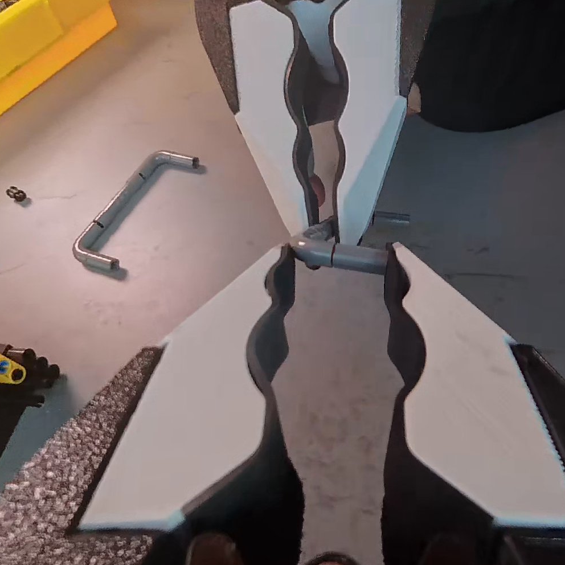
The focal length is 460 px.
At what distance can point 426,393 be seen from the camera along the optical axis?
0.080 m

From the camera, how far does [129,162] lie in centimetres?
30.8

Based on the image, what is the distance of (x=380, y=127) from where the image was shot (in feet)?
0.537

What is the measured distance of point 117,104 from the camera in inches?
13.71

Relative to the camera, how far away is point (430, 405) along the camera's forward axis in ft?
0.253

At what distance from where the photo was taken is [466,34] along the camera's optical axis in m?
0.273

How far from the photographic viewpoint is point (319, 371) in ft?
0.644

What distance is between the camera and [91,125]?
33.9 cm

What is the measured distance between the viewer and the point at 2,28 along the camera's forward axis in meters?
0.331

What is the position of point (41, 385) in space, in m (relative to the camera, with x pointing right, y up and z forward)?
(-0.100, -0.045, 0.210)
